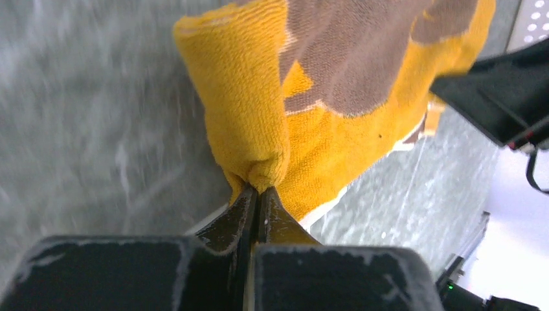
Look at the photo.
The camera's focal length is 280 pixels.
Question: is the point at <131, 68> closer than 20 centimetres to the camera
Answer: yes

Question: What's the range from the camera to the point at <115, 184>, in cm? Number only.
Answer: 11.1

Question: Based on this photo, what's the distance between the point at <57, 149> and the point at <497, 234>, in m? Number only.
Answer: 0.899

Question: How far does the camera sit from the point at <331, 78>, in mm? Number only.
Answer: 152

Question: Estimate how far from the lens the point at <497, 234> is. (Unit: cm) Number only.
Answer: 69.6

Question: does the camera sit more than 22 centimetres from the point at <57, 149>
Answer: no

